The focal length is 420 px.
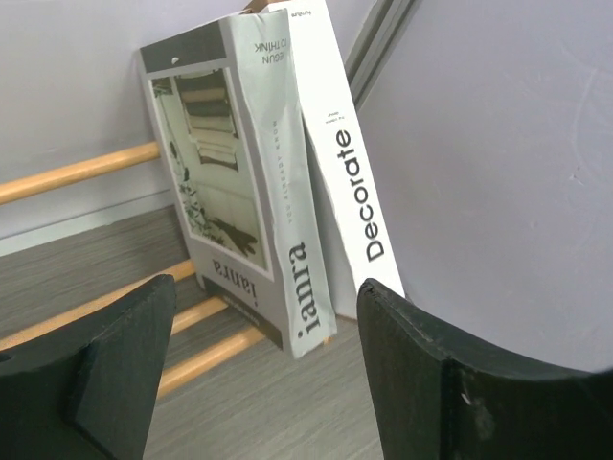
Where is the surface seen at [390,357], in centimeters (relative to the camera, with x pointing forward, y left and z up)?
(11.1, -2.2, -3.4)

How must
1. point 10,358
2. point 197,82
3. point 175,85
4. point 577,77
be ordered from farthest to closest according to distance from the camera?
point 577,77, point 175,85, point 197,82, point 10,358

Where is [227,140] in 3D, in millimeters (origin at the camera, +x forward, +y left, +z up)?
(262, 51, 57)

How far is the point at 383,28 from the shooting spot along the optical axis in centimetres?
44.0

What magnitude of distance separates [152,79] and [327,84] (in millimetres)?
145

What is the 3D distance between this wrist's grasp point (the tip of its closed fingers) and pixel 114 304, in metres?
0.054

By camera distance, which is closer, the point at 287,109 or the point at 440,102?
the point at 287,109

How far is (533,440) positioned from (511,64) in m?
0.380

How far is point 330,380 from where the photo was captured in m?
0.429

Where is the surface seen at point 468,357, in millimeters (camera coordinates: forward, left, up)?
(78, -30, -24)

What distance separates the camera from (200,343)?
1.330ft

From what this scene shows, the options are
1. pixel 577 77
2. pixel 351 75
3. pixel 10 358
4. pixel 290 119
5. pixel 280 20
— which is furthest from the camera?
pixel 351 75

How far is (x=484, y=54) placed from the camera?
0.382m

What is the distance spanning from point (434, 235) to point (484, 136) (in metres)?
0.126

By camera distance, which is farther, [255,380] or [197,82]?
[255,380]

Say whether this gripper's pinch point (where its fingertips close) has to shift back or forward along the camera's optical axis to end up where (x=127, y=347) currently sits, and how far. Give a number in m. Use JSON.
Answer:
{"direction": "back", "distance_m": 0.049}

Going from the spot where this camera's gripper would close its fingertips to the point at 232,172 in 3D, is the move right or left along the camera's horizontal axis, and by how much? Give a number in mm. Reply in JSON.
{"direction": "left", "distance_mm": 34}

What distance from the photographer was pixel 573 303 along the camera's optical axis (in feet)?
1.275

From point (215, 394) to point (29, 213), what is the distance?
10.02 inches

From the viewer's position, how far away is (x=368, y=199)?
27.5 centimetres

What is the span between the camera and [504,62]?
37.1cm

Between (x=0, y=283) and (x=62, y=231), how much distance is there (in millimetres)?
76

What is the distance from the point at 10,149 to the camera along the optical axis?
0.326 meters

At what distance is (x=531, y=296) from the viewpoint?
1.371 feet

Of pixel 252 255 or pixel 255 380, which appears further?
pixel 255 380

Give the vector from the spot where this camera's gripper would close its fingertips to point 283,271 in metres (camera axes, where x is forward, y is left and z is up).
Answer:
(0.124, 0.000, -0.007)

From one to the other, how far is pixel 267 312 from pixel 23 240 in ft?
0.908
